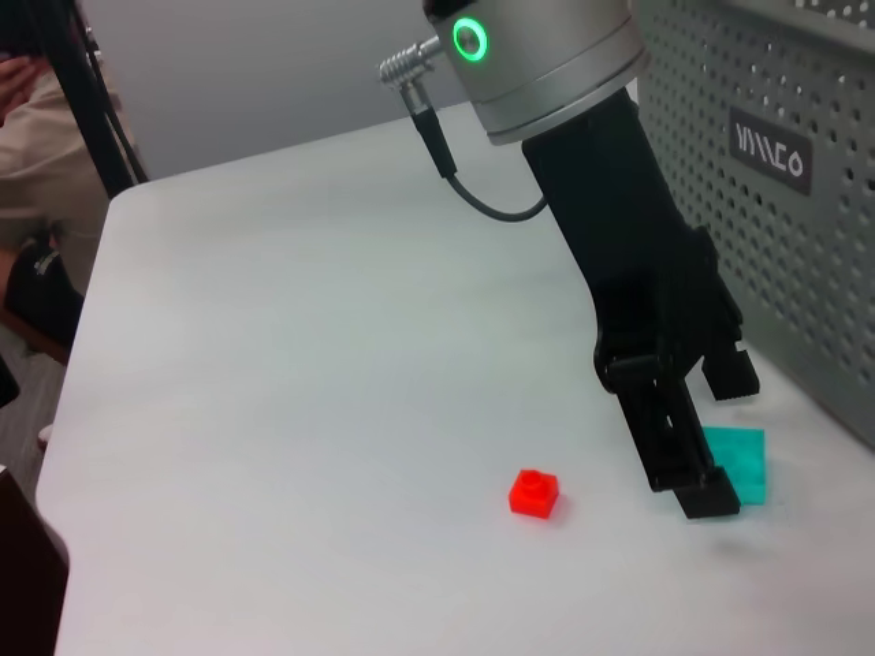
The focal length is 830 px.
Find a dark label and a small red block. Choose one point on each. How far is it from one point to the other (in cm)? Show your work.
Dark label: pixel (770, 149), depth ≈ 32.1 cm
Small red block: pixel (533, 498), depth ≈ 32.8 cm
Offset in the image plane ≈ 16.3 cm
Depth offset = 32.8 − 32.1 = 0.7 cm
Straight-line distance = √(offset in the image plane² + depth offset²) = √(16.3² + 0.7²) = 16.3 cm
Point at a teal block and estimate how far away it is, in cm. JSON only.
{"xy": [736, 447], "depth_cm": 32.6}
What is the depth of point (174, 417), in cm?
42.7
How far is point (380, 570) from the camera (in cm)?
32.1
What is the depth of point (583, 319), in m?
0.432
